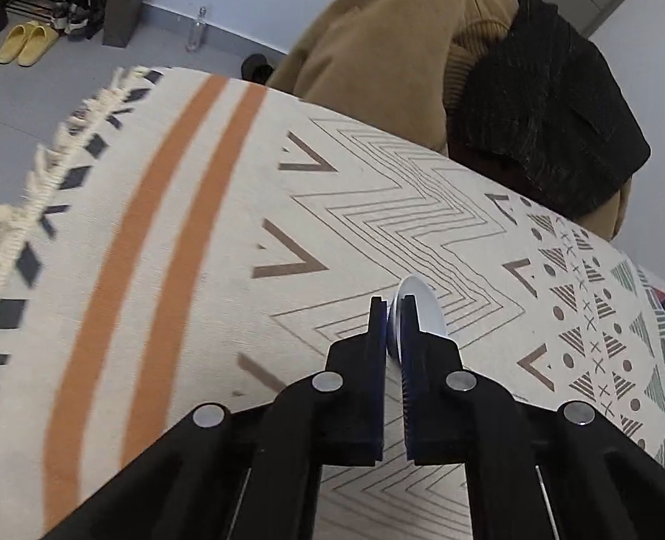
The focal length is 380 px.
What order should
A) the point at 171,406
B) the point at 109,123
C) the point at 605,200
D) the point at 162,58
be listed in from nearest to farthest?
the point at 171,406, the point at 109,123, the point at 605,200, the point at 162,58

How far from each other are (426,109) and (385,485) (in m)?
0.33

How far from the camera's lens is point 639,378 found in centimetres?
31.6

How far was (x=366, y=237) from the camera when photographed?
0.25m

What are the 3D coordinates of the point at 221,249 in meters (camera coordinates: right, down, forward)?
(-0.061, -0.010, 0.202)

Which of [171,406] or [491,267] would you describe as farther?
[491,267]

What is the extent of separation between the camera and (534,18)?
1.033ft

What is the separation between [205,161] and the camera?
0.734ft

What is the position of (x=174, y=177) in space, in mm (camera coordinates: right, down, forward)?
(-95, -51, 208)

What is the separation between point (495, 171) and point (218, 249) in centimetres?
33.8

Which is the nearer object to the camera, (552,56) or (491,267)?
(491,267)

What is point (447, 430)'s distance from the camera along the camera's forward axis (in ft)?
0.22

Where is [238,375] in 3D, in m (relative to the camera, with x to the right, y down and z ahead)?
(-0.045, 0.051, 0.174)

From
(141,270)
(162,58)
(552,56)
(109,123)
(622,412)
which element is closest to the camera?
(141,270)

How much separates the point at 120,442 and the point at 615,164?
578 millimetres

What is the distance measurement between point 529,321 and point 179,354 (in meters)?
0.25

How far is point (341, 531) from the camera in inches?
6.08

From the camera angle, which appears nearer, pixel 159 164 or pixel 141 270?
pixel 141 270

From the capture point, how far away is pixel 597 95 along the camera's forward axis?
0.37 m

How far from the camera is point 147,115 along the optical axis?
215 millimetres

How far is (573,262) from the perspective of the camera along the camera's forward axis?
36.2 cm

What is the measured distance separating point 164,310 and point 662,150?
4.410 ft

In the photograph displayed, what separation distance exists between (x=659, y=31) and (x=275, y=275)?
158.6cm
